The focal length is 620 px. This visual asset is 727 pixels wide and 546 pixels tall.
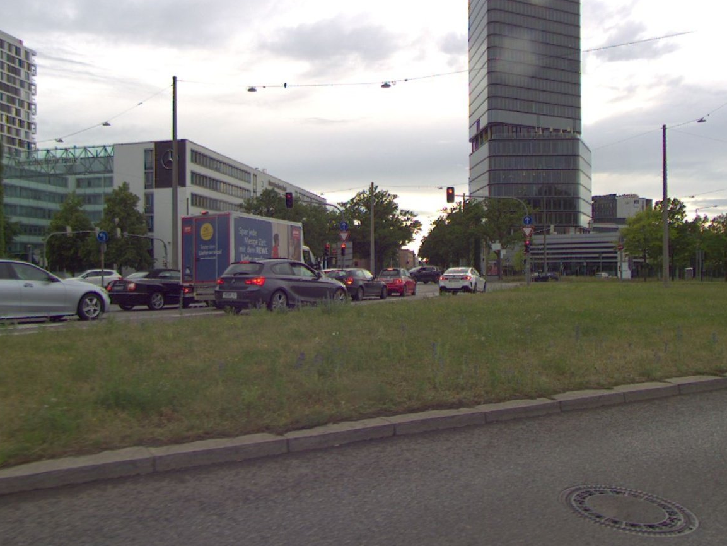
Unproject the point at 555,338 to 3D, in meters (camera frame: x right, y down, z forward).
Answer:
(2.91, 0.95, 9.73)

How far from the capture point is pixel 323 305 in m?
13.1

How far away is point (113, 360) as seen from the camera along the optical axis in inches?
255

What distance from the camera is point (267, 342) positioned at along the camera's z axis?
26.6 ft

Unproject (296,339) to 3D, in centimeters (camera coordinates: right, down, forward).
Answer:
(-91, 85, 826)

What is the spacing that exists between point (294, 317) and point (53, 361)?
4720 millimetres

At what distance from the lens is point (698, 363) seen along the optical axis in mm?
8206

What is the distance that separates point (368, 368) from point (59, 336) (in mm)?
4021

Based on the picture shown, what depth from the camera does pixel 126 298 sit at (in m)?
20.5

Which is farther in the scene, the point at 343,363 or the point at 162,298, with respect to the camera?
the point at 162,298

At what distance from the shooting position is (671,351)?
8.88 metres

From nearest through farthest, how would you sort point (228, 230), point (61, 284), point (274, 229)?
point (61, 284), point (228, 230), point (274, 229)

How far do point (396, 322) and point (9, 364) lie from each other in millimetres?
6056

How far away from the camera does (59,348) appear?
696cm

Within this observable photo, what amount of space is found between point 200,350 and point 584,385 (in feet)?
14.2

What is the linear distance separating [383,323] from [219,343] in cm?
324

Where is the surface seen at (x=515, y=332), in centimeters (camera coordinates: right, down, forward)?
(232, 89, 980)

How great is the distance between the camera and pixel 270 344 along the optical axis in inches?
283

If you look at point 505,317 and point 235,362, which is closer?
point 235,362

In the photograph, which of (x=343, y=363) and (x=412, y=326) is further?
(x=412, y=326)

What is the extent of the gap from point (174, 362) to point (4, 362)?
172cm

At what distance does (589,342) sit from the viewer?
9.12 metres

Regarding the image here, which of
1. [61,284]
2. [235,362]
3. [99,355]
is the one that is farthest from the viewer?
[61,284]
